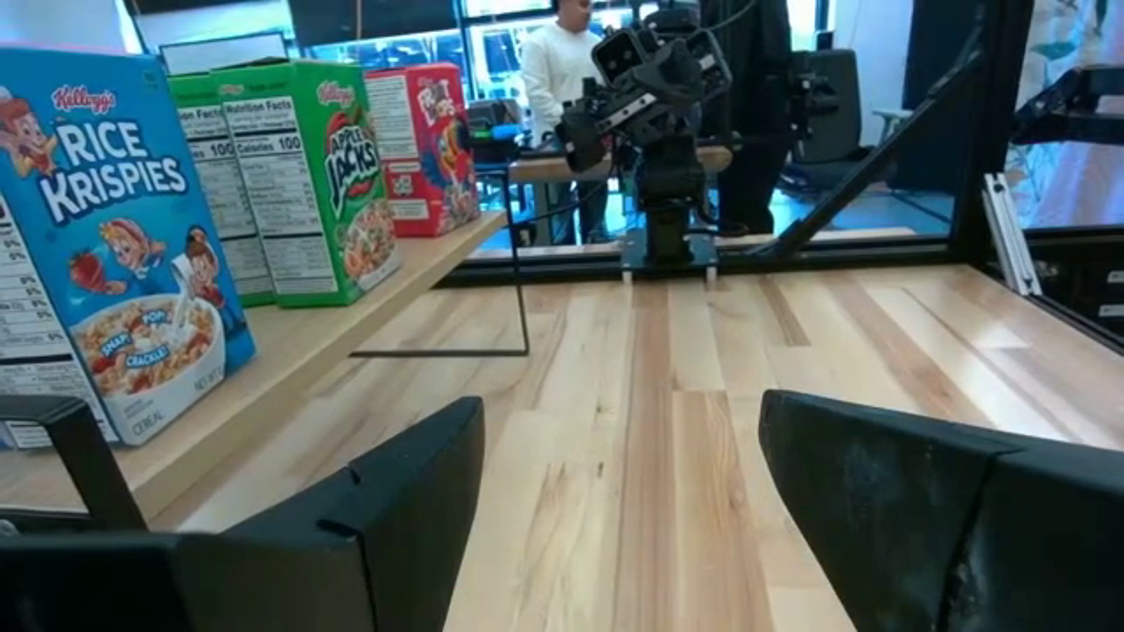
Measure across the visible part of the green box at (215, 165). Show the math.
Real size ≈ 11.8 cm
Endpoints: (189, 76), (258, 304)
Size in the image = √((258 − 189)² + (304 − 76)²) = 238 px
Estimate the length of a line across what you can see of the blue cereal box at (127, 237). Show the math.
Real size ≈ 13.1 cm
Endpoints: (127, 57), (127, 443)
Size in the image = 443 − 57 = 386 px
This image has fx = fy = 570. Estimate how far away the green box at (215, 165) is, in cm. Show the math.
Depth = focal length × real size / size in the image = 570 × 11.8 / 238 = 28.3 cm
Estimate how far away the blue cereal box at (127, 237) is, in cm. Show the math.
Depth = focal length × real size / size in the image = 570 × 13.1 / 386 = 19.3 cm
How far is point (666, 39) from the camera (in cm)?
59.9
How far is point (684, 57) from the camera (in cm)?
51.5
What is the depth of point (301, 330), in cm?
27.8
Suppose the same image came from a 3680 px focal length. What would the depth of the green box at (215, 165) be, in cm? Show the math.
Depth = focal length × real size / size in the image = 3680 × 11.8 / 238 = 182.5 cm
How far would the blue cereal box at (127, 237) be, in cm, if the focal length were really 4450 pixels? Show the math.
Depth = focal length × real size / size in the image = 4450 × 13.1 / 386 = 151.0 cm
